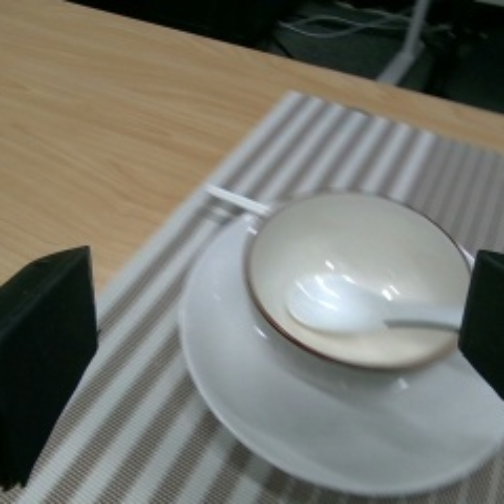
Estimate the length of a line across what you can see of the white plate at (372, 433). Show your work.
Physical span ≈ 17.9 cm
Edges: (185, 291), (466, 474)
Span in pixels = √((466 − 185)² + (474 − 291)²) = 335 px
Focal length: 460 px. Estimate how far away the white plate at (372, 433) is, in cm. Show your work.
Distance = focal length × physical span / span in pixels = 460 × 17.9 / 335 = 24.6 cm
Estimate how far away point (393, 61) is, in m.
1.728
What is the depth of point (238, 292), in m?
0.300
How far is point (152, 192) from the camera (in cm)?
37.5
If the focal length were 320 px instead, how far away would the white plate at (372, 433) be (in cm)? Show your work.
Distance = focal length × physical span / span in pixels = 320 × 17.9 / 335 = 17.1 cm
